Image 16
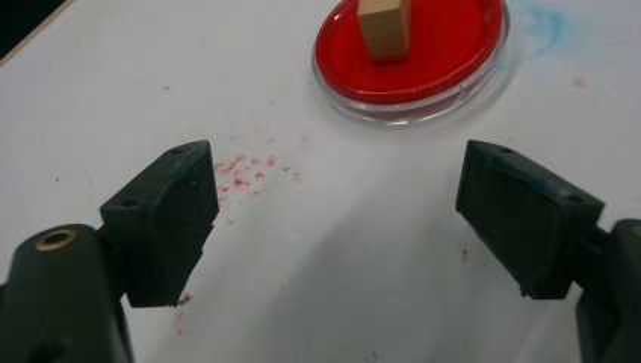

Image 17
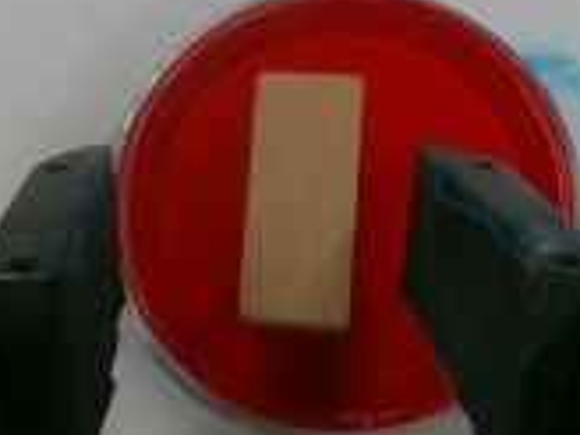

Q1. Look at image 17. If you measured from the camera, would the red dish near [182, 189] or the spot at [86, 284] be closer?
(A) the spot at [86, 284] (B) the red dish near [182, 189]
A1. A

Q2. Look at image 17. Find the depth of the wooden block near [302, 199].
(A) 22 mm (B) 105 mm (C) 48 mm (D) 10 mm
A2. B

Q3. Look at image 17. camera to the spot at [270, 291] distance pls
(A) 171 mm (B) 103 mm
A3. B

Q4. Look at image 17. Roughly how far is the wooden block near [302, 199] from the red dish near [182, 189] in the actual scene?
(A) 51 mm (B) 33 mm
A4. B

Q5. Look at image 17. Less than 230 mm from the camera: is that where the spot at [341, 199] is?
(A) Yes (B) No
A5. A

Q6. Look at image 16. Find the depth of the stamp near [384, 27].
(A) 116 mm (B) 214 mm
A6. A

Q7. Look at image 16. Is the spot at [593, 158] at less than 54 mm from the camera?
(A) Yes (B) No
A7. B

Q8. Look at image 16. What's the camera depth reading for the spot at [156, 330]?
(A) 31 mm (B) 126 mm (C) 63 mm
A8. B

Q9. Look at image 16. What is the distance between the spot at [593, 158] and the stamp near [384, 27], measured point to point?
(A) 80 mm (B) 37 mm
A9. A

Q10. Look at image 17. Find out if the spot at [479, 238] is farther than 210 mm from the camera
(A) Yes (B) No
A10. B

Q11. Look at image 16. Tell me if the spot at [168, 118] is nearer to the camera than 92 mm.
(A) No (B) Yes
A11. A

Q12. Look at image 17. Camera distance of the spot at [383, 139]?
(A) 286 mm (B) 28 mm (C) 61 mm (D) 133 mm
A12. D

